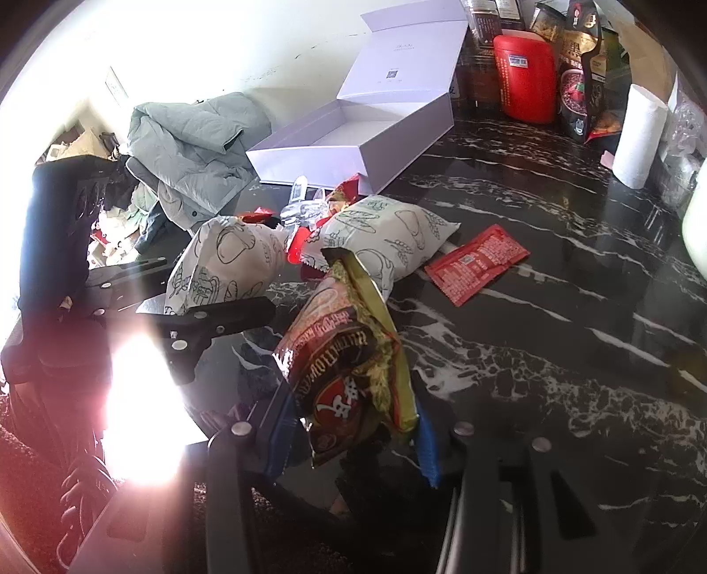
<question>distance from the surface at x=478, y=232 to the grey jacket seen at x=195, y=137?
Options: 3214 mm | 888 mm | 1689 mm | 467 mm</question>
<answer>888 mm</answer>
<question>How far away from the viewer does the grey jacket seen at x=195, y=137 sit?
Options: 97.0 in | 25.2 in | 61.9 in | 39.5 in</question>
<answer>25.2 in</answer>
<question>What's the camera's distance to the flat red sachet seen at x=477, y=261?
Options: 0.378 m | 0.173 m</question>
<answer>0.173 m</answer>
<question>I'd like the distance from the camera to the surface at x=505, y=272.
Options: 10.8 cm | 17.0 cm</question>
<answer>17.0 cm</answer>
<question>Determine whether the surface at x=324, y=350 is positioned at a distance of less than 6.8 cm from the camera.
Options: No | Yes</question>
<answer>No</answer>
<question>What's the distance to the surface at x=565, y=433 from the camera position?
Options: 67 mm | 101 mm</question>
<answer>101 mm</answer>
